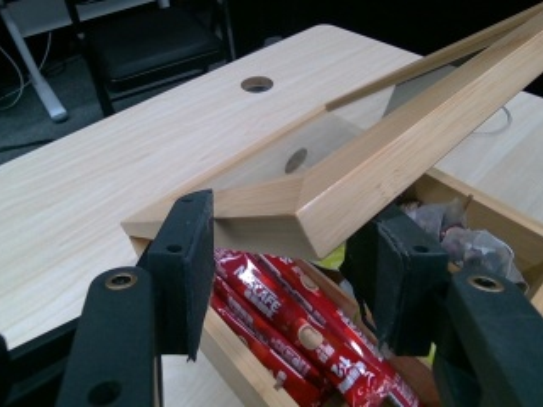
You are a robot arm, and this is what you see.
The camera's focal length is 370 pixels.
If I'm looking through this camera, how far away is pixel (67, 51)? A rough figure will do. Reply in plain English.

78 inches.

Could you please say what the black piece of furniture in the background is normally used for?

Sitting on

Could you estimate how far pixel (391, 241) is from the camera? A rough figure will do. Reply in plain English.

The camera is 3 inches from pixel (391, 241).

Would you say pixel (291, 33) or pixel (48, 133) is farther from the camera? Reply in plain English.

The more distant is pixel (291, 33).

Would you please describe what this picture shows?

A dark two-fingered gripper is at the raised, wood-framed clear lid of a wooden box containing red packets, on a light wooden table with a black chair behind it.

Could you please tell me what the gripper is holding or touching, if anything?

The box's wooden-framed lid

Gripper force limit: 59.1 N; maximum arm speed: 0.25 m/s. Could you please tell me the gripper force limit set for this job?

The gripper force limit is 59.1 N.

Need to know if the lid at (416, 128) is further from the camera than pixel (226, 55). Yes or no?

No

